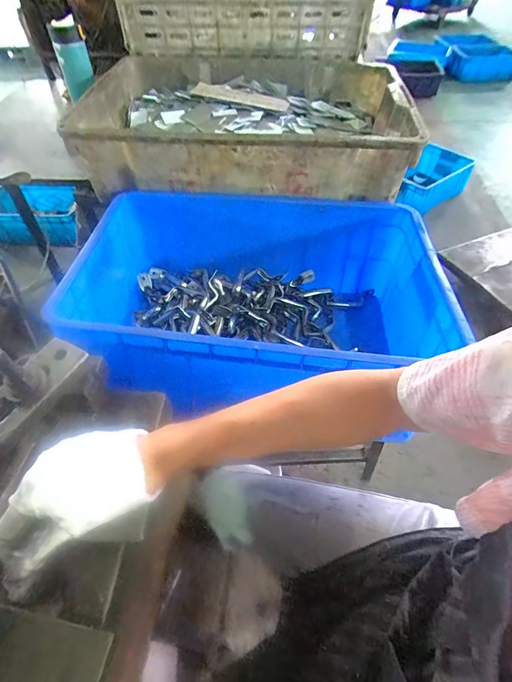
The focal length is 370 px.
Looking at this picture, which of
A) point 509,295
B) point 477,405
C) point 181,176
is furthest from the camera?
point 509,295

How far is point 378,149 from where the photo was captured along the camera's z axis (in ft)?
1.861

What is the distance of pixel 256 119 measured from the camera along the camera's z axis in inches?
28.84

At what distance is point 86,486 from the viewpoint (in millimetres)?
243

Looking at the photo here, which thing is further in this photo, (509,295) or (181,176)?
(509,295)

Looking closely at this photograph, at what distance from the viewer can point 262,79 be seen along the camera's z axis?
2.731 feet

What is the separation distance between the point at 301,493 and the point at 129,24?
997mm

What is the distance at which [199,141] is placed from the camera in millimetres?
578

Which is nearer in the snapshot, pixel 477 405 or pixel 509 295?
pixel 477 405

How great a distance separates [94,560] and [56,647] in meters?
0.058

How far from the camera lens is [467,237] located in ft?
6.656

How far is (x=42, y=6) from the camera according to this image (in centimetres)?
97.4

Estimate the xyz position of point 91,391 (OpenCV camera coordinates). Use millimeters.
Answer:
(-174, 54, 392)

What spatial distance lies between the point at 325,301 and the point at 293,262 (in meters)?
0.101

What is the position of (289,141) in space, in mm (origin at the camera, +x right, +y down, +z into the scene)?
(51, -306, 568)

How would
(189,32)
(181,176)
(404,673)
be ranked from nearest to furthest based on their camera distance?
1. (404,673)
2. (181,176)
3. (189,32)

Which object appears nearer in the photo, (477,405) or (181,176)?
(477,405)

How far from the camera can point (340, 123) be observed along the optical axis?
79.1 centimetres

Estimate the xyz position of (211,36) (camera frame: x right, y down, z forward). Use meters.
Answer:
(-0.096, -0.663, 0.808)

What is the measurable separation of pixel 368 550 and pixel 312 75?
3.218ft

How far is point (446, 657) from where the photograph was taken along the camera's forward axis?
0.294 metres

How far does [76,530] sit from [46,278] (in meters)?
1.713

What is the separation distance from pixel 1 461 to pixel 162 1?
0.929 m
